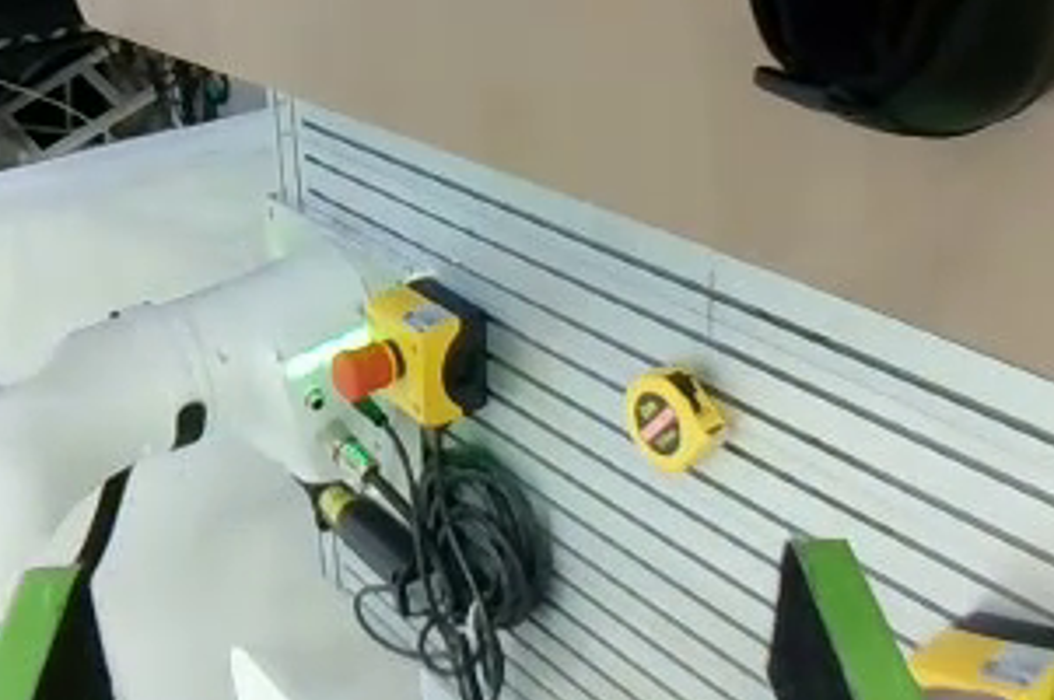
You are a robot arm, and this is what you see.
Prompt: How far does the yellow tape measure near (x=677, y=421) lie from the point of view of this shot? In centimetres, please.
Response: ~70.4cm

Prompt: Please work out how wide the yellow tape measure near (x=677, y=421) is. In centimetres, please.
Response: ~6.0cm

